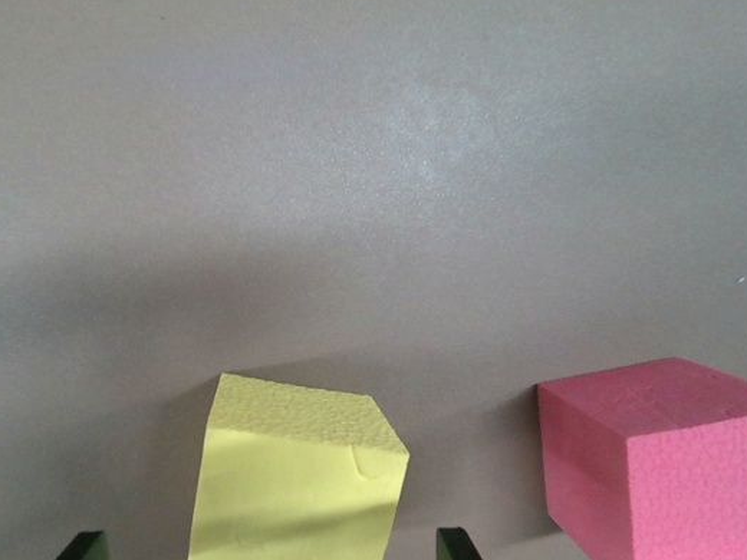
A point further along the ray from the pink block at pixel (x=657, y=445) past the yellow block at pixel (x=302, y=471) lies on which side of the yellow block at pixel (x=302, y=471), right or left?
Answer:
left
Placing a thin print of this photo face down on a lightbox and looking down through the paper, which side would the pink block at pixel (x=657, y=445) appear on: right or left?
Answer:
left
